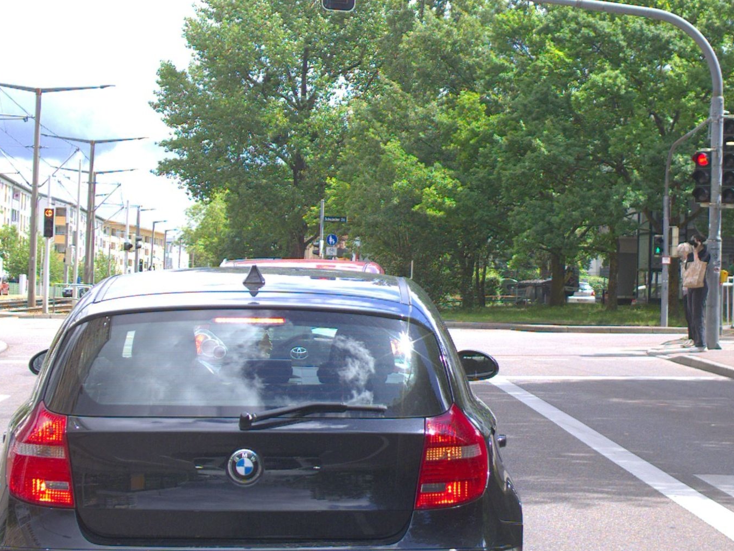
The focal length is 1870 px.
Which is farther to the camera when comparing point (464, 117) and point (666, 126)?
point (464, 117)

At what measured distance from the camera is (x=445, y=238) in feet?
225

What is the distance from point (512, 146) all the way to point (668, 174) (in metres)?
8.76

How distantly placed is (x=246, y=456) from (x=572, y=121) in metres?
52.5

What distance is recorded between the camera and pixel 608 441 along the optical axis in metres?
15.4

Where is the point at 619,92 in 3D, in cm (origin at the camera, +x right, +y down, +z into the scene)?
(766, -551, 5669)

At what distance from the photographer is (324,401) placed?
590cm

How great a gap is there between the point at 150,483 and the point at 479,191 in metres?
58.4

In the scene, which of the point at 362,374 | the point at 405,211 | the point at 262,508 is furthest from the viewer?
the point at 405,211

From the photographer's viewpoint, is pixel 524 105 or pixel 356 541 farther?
pixel 524 105

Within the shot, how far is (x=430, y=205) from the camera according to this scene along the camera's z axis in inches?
2628

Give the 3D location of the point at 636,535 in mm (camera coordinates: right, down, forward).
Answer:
(1455, 1395, 10128)

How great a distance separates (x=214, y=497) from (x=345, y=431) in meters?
0.44

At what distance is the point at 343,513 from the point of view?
211 inches

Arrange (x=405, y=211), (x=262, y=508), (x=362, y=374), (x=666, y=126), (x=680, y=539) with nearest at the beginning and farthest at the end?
1. (x=262, y=508)
2. (x=362, y=374)
3. (x=680, y=539)
4. (x=666, y=126)
5. (x=405, y=211)

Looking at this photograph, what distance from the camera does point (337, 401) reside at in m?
5.95

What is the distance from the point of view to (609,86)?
56.0 metres

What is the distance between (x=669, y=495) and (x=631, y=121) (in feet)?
170

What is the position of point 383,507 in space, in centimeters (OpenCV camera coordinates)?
(5, 65, 533)

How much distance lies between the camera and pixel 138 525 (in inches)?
210

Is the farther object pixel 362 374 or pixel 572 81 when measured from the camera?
pixel 572 81

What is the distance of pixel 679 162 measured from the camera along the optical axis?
5508 cm

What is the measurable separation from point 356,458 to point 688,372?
65.1 ft
